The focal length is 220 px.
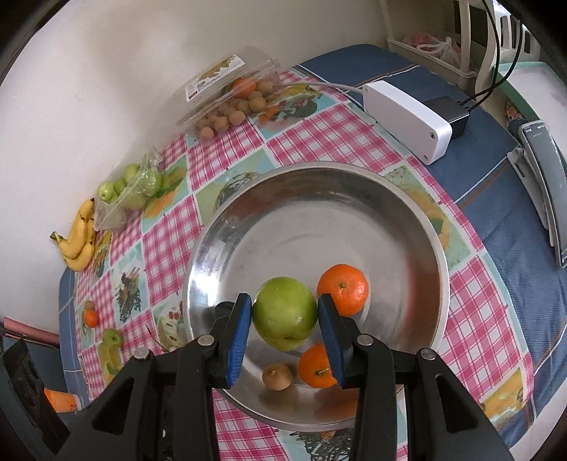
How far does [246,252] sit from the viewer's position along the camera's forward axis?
22.2cm

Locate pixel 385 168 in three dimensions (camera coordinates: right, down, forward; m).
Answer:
(0.108, -0.078, 0.199)

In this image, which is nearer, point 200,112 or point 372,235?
point 372,235

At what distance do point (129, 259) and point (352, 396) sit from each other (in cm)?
37.3

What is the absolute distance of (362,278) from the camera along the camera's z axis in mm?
149

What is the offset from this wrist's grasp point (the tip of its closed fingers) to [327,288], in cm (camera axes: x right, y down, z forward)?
(3.2, -0.4, 2.3)

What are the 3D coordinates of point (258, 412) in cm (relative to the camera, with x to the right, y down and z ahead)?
(-1.9, 13.6, 13.6)

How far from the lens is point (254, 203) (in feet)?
0.71

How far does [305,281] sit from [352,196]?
8.9cm

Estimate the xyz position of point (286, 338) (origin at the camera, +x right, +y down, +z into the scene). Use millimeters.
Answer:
(2, 51, 109)

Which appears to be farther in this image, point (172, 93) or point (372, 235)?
point (172, 93)

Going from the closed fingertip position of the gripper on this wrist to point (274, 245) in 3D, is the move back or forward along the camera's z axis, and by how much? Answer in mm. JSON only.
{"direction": "forward", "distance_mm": 85}

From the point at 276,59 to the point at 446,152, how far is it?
34.8 centimetres

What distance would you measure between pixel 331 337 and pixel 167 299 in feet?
0.77

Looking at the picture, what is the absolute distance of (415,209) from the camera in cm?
14.4

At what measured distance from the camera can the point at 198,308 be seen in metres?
0.20

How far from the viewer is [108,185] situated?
335mm

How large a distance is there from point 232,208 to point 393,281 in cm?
16.5

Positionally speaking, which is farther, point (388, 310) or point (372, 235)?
point (372, 235)

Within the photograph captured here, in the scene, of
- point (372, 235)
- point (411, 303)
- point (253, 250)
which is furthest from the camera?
point (253, 250)

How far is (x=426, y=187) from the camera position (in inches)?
6.94

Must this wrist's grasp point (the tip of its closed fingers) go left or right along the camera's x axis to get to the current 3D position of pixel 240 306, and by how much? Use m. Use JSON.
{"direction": "left", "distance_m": 0.022}

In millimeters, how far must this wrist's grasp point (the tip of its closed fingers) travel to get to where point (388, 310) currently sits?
92

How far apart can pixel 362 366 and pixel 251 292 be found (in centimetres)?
15.4

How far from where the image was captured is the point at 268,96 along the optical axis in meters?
0.29

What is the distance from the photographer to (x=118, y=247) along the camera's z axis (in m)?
0.33

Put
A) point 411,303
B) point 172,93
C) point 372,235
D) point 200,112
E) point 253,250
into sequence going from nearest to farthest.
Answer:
point 411,303, point 372,235, point 253,250, point 200,112, point 172,93
